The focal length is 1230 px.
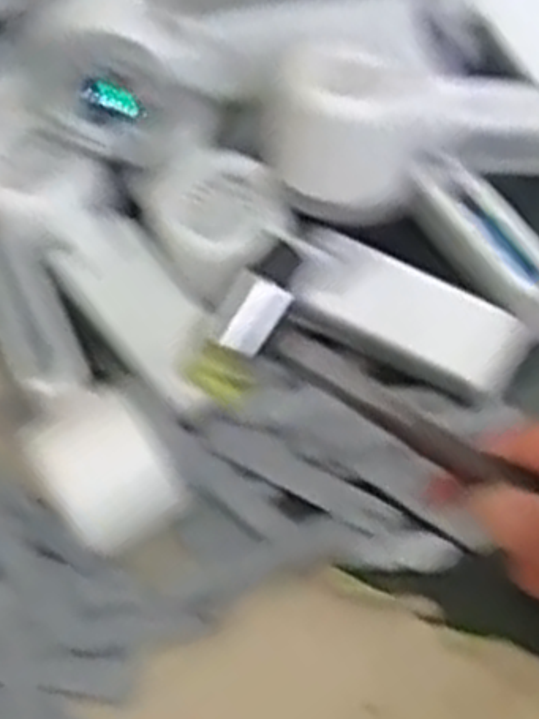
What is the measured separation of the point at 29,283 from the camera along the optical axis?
1.853ft

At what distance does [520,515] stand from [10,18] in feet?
1.110

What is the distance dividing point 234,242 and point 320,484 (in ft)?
0.369

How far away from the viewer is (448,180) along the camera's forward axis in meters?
0.547

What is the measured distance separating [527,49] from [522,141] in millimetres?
76

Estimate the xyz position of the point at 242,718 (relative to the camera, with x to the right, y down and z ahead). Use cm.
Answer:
(-1.1, 14.1, 47.4)

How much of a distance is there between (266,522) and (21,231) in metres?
0.182

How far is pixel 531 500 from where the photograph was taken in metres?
0.429

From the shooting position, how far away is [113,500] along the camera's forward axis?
1.616ft

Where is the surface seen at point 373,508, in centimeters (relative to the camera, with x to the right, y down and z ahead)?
(4.3, 6.2, 50.9)

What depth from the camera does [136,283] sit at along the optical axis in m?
0.565

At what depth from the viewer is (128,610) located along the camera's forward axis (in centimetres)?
50.5

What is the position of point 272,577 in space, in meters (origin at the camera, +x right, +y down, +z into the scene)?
(0.001, 0.090, 0.505)

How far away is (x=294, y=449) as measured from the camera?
0.529 m

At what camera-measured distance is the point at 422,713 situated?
461mm

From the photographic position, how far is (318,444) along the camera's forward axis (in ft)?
1.732
